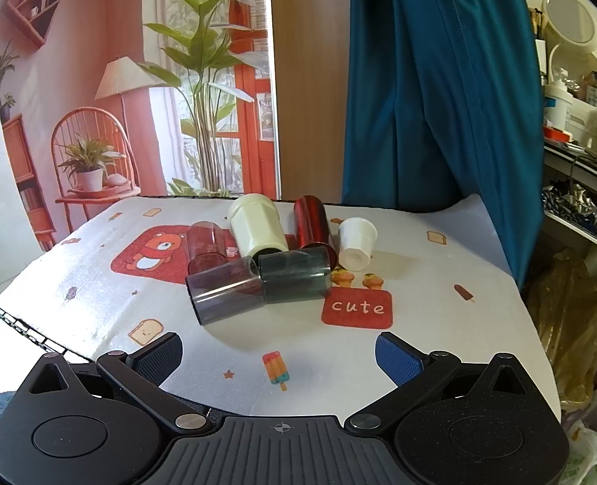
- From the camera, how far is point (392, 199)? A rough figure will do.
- The range from the camera to point (392, 199) is 64cm.
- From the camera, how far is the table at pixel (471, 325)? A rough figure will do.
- The range from the camera to the table at pixel (471, 325) is 34cm.
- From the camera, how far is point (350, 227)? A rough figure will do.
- The range from the camera to point (350, 227) is 46cm.
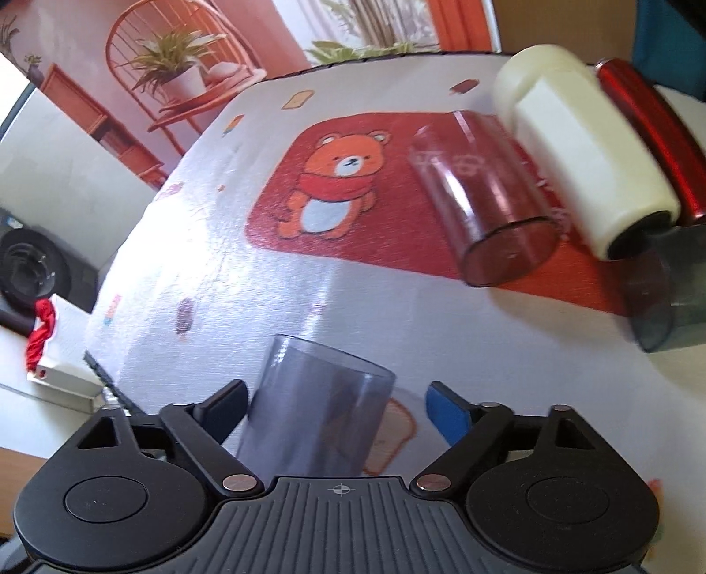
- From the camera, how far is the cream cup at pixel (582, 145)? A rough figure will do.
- The range from the camera to the cream cup at pixel (582, 145) is 13cm.
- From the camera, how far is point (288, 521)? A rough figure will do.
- The range from the camera to point (288, 521) is 5cm.
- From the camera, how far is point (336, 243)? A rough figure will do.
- The range from the camera to point (336, 243) is 24cm.
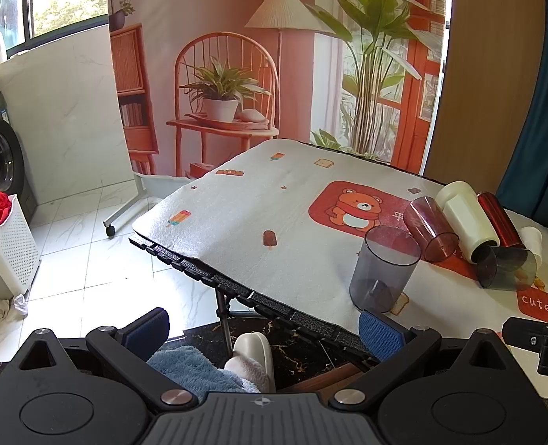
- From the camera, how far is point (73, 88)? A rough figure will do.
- The range from the camera to point (73, 88) is 122cm.
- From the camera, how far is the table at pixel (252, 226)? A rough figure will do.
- The range from the camera to the table at pixel (252, 226) is 47cm.
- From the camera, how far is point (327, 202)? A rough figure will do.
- The range from the camera to point (327, 202) is 54cm.
